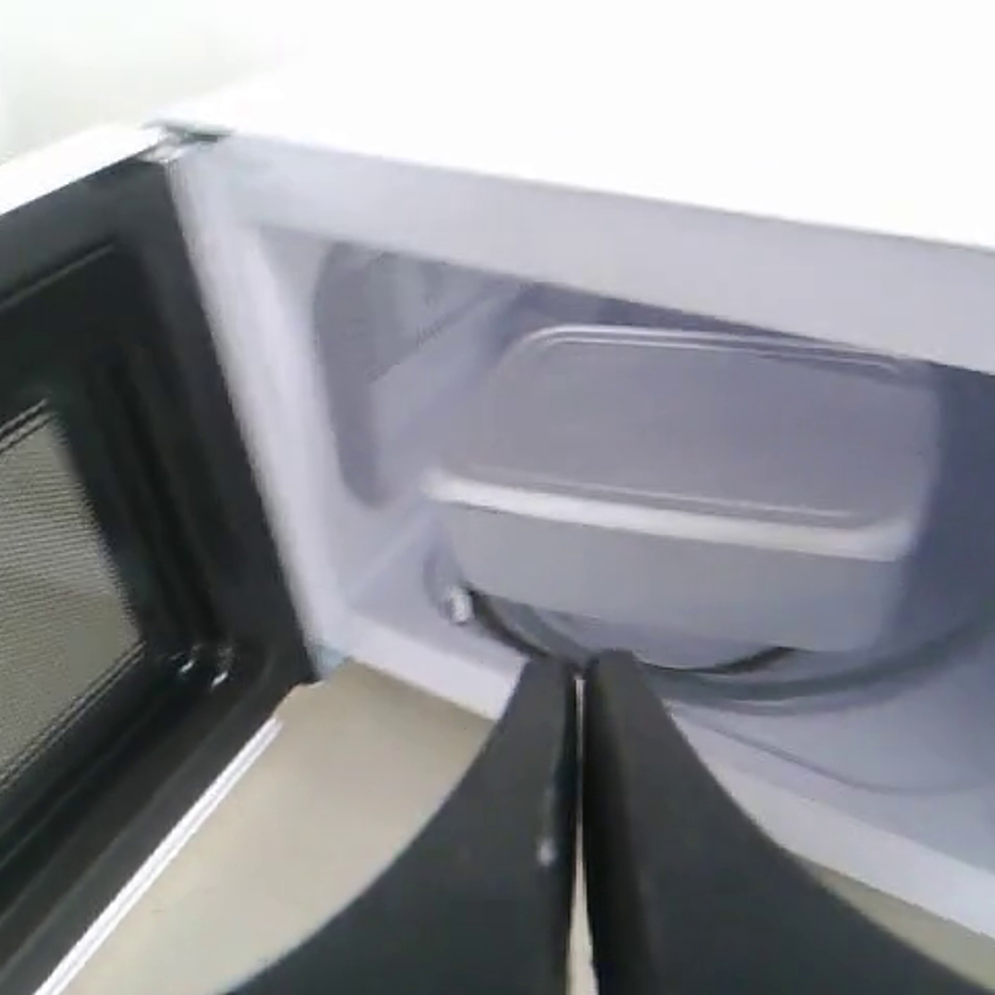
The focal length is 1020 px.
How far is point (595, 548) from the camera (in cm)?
39.4
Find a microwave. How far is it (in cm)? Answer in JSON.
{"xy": [224, 320], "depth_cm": 34.9}
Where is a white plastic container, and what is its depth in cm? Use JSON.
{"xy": [728, 486], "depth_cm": 39.1}
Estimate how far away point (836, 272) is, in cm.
23.0
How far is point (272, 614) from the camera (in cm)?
41.8
